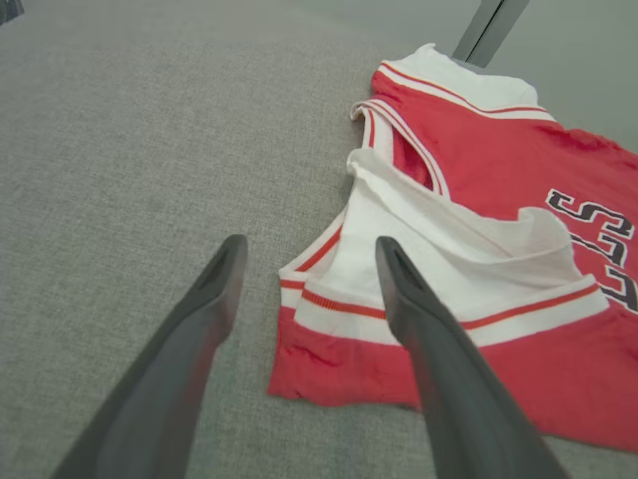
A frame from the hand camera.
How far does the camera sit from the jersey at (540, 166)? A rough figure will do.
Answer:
about 0.25 m
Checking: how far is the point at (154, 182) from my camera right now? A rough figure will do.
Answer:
about 0.16 m
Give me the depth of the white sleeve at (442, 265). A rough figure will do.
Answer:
about 0.17 m
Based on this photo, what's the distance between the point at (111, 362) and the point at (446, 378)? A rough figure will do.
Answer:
about 0.12 m
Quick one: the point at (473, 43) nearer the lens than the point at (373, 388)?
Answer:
no
